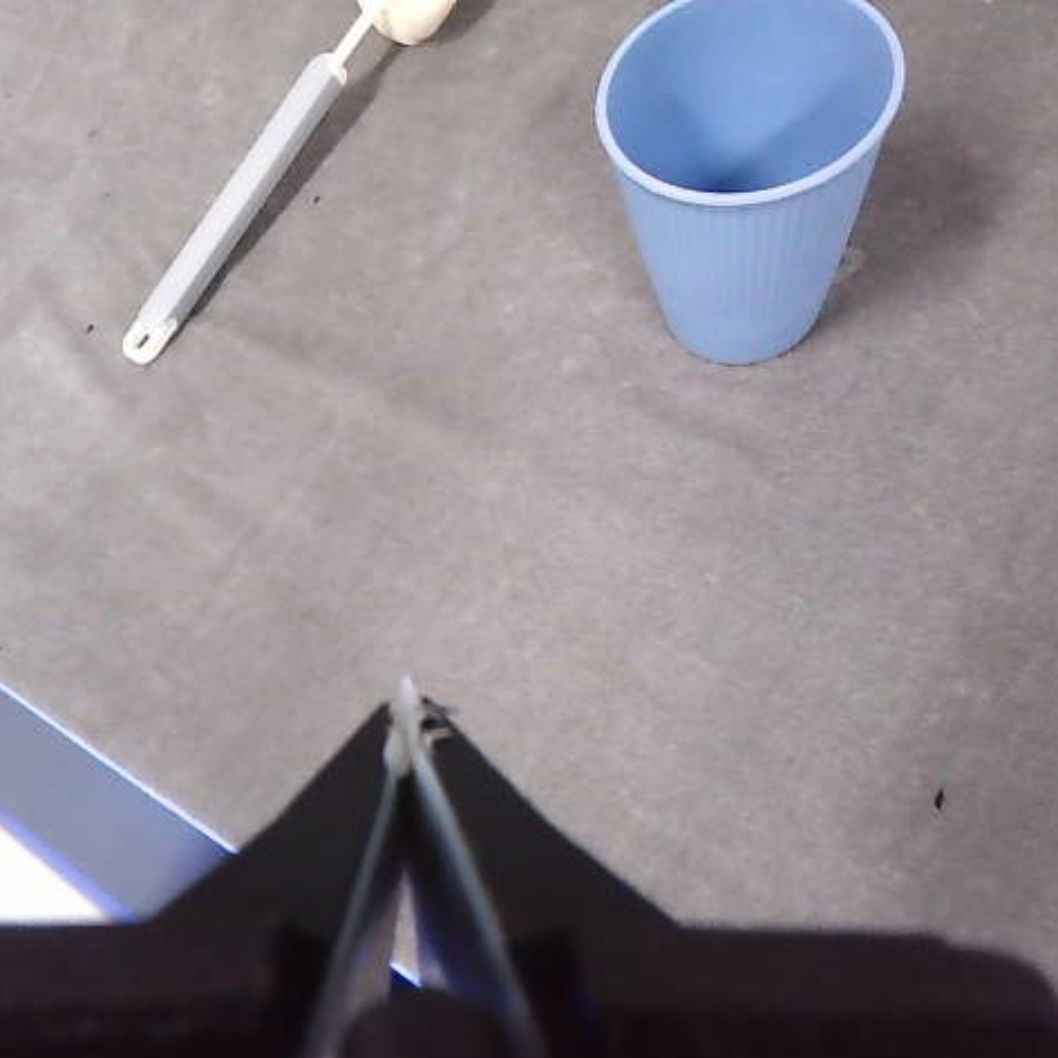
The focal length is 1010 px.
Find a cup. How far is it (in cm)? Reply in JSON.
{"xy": [745, 112], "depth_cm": 32.9}
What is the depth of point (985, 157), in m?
0.379
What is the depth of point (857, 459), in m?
0.350
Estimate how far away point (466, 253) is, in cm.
42.8
